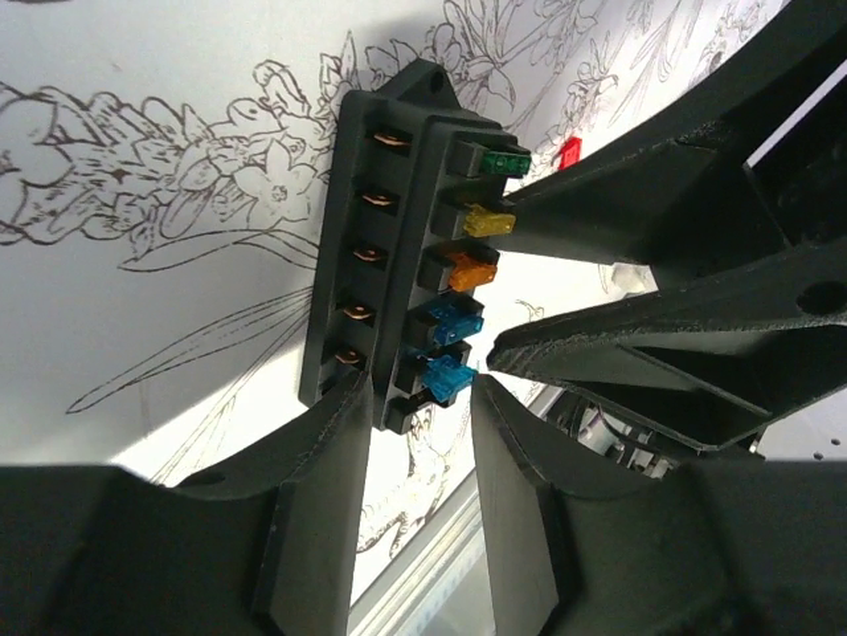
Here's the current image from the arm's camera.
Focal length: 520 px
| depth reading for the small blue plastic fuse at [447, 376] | 5.9 inches |
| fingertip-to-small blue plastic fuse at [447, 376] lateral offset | right by 0.5 inches |
